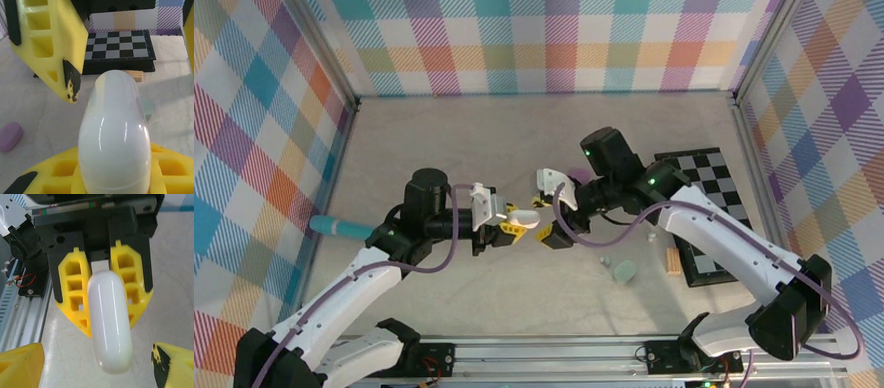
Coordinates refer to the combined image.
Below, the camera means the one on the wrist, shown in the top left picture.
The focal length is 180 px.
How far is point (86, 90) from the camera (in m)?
0.47
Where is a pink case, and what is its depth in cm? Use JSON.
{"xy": [7, 136], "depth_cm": 35.1}
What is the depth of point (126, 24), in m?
0.74
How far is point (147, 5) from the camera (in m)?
0.14
